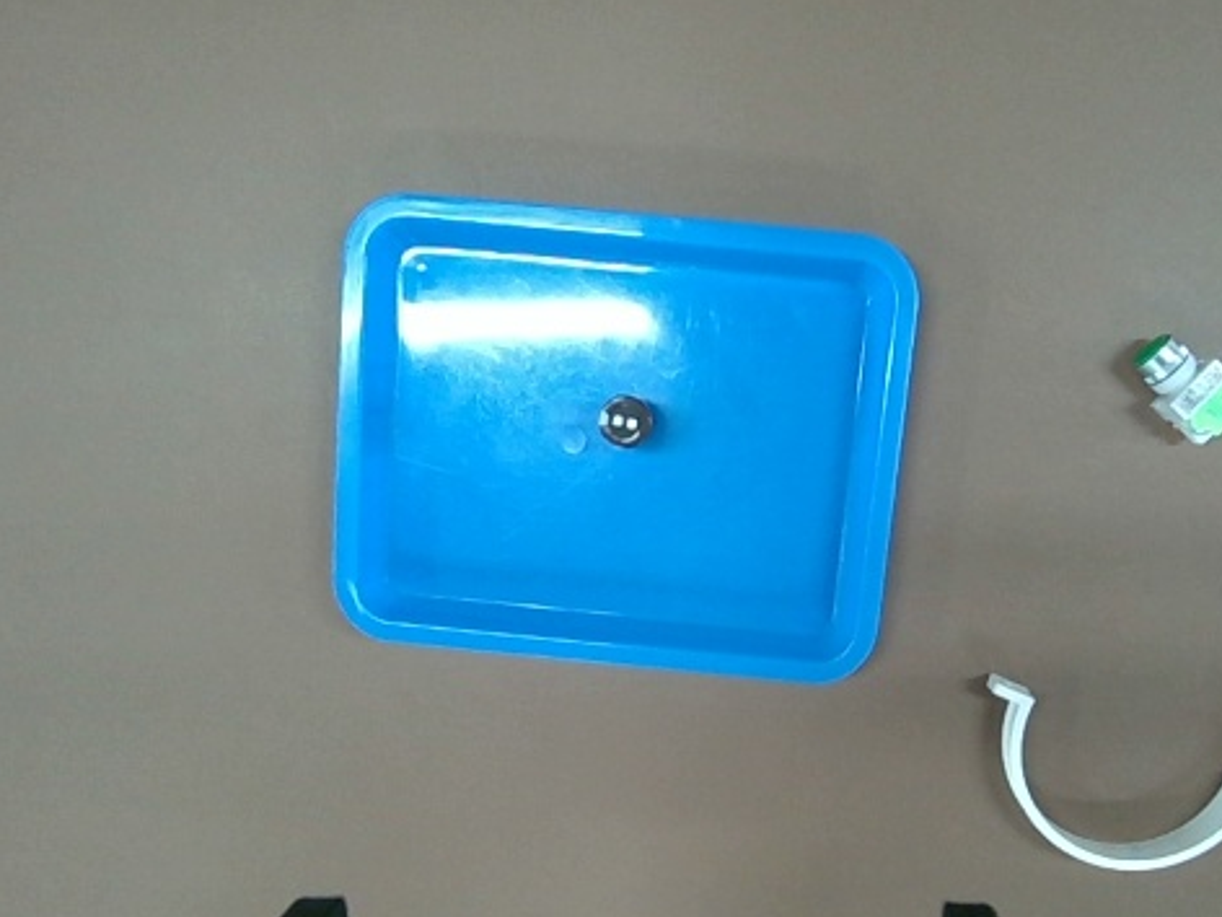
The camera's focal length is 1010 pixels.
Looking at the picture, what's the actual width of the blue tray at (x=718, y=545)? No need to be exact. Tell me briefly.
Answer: For the blue tray at (x=718, y=545), the width is 33 cm.
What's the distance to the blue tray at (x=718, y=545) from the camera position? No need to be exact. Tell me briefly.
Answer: The distance between the lens and the blue tray at (x=718, y=545) is 63 cm.
